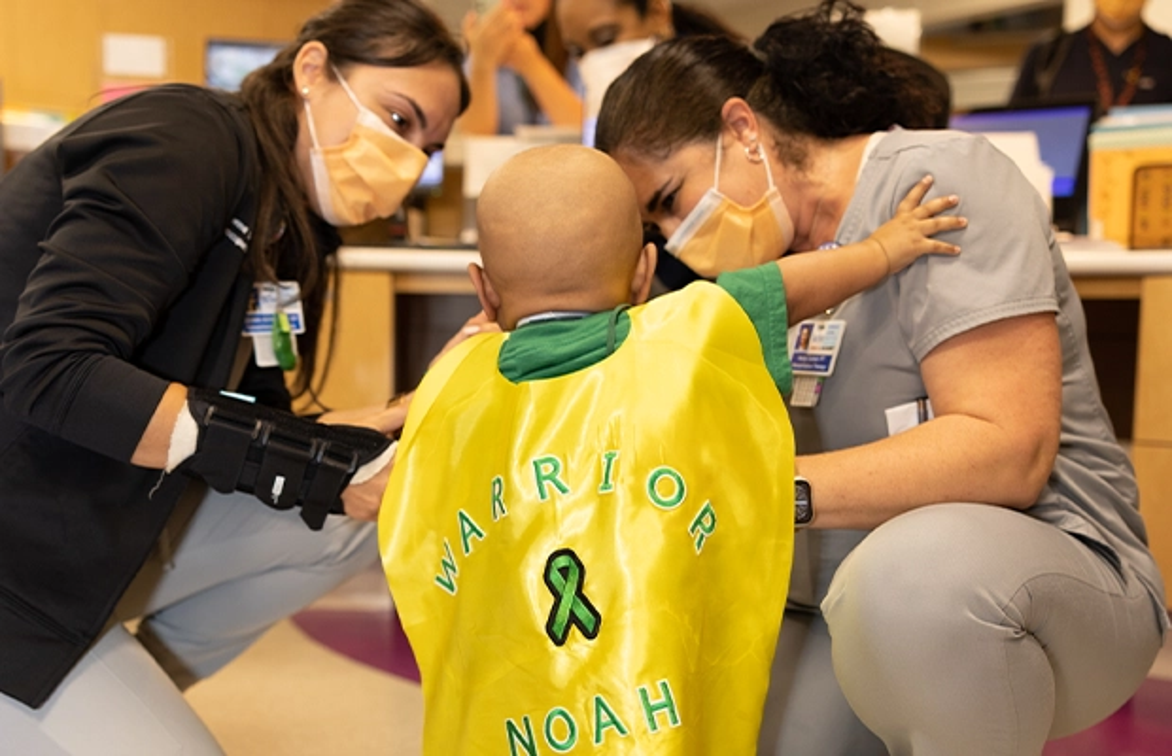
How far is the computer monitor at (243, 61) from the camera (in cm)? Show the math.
Edge pixels: (205, 48), (281, 48)
Actual span ≈ 26.6 cm
Apparent span = 281 - 205 = 76 px
Focal length ≈ 1120 px
Distance = focal length · actual span / apparent span = 1120 · 26.6 / 76 = 392.0 cm
